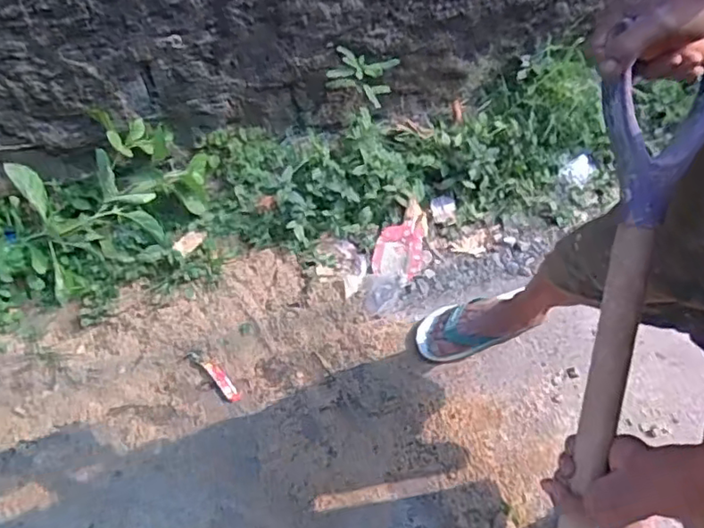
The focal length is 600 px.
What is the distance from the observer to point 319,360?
1187 millimetres

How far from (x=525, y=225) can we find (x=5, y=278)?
1118 millimetres

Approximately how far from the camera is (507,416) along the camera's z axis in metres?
1.121

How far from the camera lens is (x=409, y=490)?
1.056 m

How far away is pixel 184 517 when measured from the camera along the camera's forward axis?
1.038 m

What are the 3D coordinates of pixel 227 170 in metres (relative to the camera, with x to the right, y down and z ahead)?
(-0.283, -0.213, 1.377)

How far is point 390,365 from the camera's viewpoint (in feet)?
3.845

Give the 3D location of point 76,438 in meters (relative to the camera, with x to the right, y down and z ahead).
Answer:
(-0.512, 0.324, 1.120)

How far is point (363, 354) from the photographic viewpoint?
1.187m

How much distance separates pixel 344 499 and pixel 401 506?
98 mm

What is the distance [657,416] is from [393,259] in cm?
59.8

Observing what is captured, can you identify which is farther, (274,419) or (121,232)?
(121,232)

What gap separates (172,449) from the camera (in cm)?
110.1

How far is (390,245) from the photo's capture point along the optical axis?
1349 millimetres

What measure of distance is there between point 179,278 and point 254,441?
39.1 cm

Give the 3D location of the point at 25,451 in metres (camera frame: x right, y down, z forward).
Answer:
(-0.602, 0.346, 1.113)

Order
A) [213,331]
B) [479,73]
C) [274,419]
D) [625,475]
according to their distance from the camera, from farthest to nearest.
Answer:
[479,73] > [213,331] > [274,419] > [625,475]

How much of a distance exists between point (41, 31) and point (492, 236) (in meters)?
0.979

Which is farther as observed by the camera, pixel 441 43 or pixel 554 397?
pixel 441 43

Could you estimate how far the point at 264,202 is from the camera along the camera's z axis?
4.525ft

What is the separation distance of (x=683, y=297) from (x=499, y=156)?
2.592ft

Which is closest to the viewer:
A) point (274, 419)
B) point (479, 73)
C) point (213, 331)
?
point (274, 419)

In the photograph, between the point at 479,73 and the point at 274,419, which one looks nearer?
the point at 274,419
